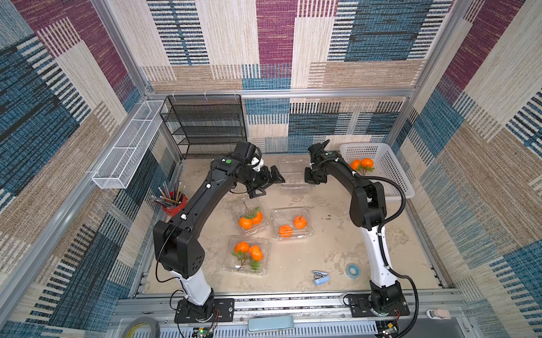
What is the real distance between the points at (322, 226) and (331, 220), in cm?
5.7
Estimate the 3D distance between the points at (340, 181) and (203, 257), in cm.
49.1
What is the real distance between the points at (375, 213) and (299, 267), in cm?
38.2
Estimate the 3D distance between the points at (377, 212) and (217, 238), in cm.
63.4
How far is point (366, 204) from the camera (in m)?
0.630
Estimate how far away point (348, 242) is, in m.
0.904
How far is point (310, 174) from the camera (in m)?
0.958
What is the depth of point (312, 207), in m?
1.013
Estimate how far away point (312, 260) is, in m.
0.859
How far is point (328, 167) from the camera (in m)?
0.780
